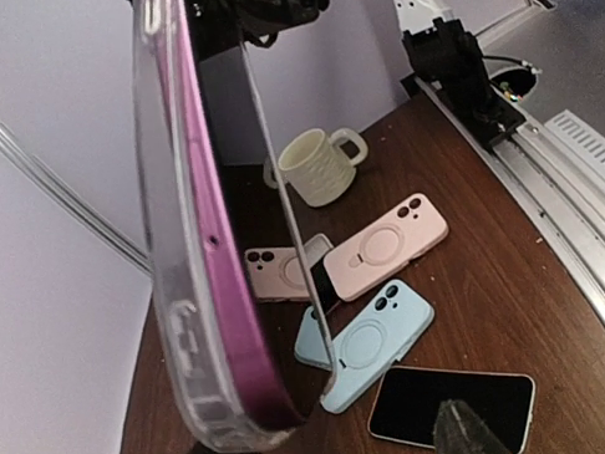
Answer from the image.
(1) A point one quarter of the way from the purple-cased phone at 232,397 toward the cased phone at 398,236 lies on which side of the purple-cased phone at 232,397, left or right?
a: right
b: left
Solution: a
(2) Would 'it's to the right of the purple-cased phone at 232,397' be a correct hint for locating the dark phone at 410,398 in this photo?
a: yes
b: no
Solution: a
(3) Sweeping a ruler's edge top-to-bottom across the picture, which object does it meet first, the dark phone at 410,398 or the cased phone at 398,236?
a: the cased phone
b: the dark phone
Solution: a
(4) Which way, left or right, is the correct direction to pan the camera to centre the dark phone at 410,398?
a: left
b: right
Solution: b
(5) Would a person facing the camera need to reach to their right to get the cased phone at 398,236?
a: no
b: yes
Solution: a
